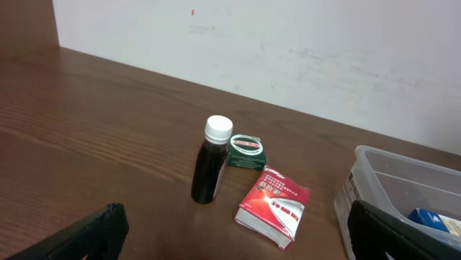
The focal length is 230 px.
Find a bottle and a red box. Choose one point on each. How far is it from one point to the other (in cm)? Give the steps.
Bottle: pixel (212, 157), depth ≈ 26.4 cm
Red box: pixel (271, 209), depth ≈ 27.3 cm
Gap in the image plane ≈ 9.2 cm
Depth gap = 27.3 - 26.4 = 0.9 cm
Distance = sqrt(gap in the image plane^2 + depth gap^2) = sqrt(9.2^2 + 0.9^2) = 9.2 cm
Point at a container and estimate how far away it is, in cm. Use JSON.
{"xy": [400, 183], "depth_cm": 32.6}
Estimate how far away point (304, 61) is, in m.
0.556
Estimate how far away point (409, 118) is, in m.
0.585
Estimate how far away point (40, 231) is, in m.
0.230
